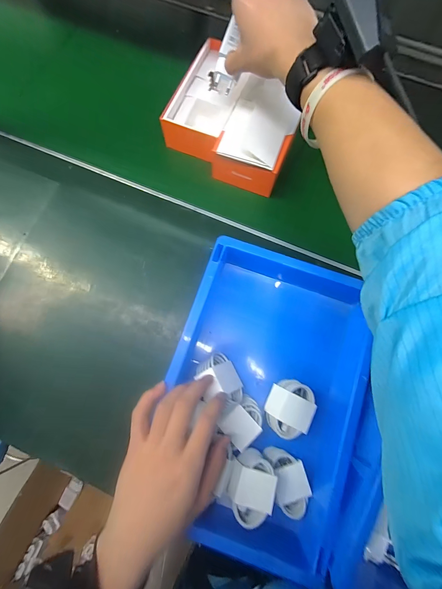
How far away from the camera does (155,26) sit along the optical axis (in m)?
1.193

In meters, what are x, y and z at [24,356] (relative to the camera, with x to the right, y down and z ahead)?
(-0.263, 0.083, 0.353)

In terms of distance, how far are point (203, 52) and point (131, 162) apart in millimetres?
1346

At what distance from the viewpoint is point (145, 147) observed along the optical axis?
5.113 feet

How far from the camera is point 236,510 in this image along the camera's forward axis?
275 millimetres

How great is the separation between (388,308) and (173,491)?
22.6 cm

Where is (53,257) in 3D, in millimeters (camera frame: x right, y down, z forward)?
(-245, -55, 385)

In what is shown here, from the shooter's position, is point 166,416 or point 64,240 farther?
point 64,240

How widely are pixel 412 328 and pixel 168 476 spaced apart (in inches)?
8.83

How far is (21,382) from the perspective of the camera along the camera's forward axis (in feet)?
1.134

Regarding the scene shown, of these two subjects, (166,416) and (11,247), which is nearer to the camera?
(166,416)

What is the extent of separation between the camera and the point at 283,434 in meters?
0.312

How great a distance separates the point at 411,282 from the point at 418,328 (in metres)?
0.028

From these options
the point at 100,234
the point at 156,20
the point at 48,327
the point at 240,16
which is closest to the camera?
the point at 240,16

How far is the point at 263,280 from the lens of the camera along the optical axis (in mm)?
368

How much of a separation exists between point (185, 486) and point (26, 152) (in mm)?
525

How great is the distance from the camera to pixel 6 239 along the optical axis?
0.386 m

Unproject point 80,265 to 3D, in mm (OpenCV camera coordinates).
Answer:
(-206, -43, 385)

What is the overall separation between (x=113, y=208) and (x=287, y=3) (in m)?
0.315

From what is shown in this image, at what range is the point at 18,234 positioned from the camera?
39.1cm

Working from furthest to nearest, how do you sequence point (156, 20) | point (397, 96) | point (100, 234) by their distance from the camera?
point (156, 20) → point (100, 234) → point (397, 96)

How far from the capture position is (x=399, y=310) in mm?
160

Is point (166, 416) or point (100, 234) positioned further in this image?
point (100, 234)
